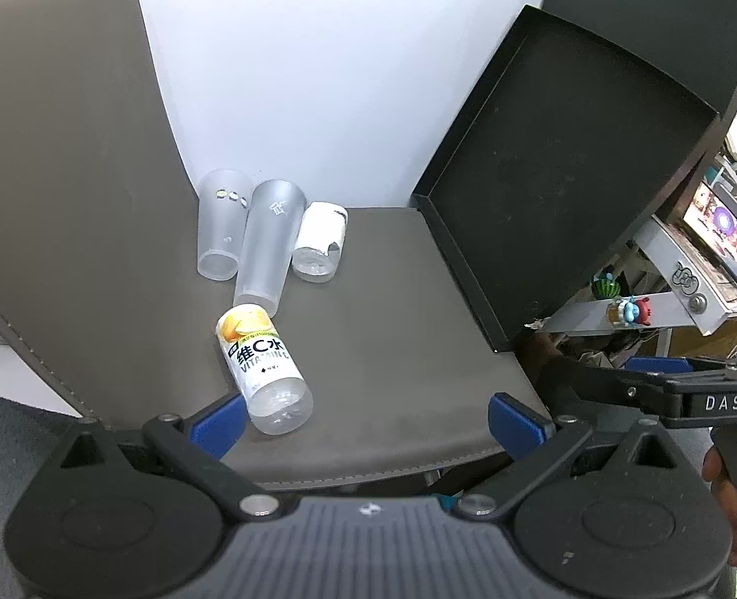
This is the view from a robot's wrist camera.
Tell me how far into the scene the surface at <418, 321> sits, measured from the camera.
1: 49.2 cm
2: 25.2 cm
1
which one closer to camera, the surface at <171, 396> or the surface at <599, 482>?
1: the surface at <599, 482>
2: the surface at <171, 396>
1
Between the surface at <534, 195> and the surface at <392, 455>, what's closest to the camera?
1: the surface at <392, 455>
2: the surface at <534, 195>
1
